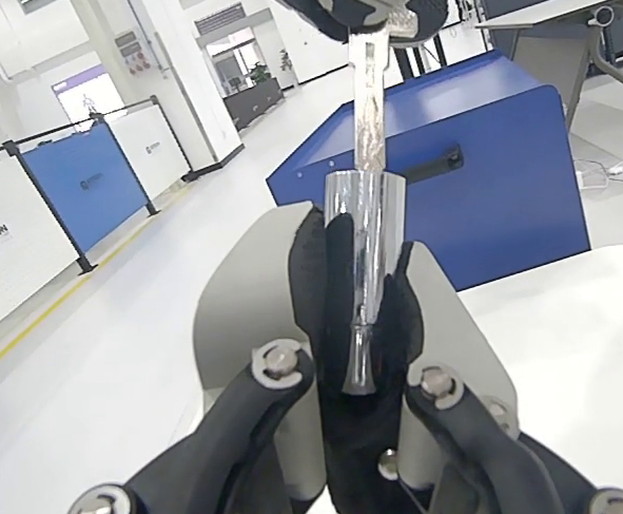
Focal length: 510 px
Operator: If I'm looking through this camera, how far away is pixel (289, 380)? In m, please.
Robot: 0.084 metres
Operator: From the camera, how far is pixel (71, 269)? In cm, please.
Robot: 475.9 centimetres
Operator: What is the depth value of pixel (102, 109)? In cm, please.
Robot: 625.7 centimetres
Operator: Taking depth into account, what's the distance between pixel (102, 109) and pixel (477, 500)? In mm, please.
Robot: 6917 millimetres
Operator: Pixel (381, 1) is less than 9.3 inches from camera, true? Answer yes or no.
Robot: yes
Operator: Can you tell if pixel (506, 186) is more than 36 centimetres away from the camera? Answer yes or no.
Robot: yes
